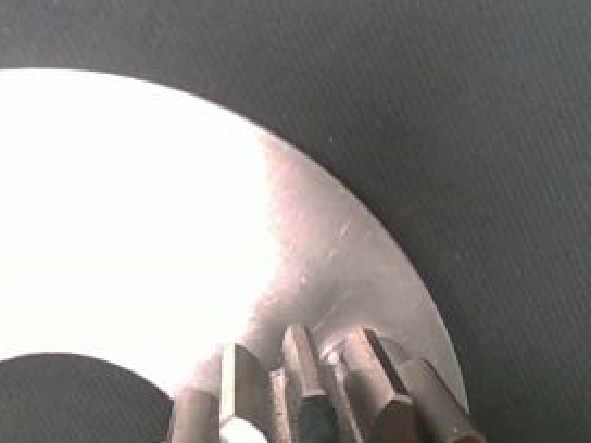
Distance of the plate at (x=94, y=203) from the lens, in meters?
Approximately 0.124 m
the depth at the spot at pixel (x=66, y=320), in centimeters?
Approximately 12.7 cm
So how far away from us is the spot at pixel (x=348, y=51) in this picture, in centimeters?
Approximately 13.1 cm
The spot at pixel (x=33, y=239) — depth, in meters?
Approximately 0.125 m
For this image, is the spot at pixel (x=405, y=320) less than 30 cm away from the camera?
Yep
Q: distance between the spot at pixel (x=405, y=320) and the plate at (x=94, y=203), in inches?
Approximately 2.0 in
